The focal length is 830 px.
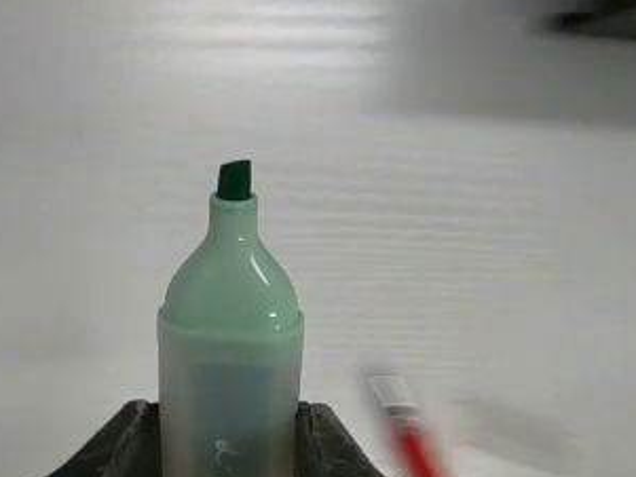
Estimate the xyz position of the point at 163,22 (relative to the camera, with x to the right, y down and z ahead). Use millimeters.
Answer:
(-42, -58, 228)

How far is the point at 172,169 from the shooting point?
0.232 meters

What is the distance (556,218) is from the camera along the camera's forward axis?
0.889ft

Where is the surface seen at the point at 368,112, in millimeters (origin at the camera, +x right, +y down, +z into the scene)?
(14, -36, 248)

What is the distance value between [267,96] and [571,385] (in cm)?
14.0

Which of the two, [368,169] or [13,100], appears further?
[368,169]

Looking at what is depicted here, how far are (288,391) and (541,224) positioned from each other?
157mm

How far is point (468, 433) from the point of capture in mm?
269

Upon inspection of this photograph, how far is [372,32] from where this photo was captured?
24.6 cm

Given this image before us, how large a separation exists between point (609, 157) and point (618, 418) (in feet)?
0.293

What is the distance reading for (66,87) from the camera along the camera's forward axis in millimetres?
221

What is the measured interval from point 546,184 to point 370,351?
0.251 ft

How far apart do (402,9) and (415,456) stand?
0.449 feet

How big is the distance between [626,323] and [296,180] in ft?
0.412

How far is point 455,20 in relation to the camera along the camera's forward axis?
254 mm

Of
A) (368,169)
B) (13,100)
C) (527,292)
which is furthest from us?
(527,292)

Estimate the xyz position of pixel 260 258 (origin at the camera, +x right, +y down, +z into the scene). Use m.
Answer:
(-0.009, 0.003, 0.132)

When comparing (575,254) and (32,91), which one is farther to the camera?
(575,254)

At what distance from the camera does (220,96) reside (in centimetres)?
23.4

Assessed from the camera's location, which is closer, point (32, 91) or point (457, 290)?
point (32, 91)

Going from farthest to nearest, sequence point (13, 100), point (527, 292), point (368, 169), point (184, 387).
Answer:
point (527, 292)
point (368, 169)
point (13, 100)
point (184, 387)

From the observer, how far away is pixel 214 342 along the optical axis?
0.129 m

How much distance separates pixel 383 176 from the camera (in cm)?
25.1
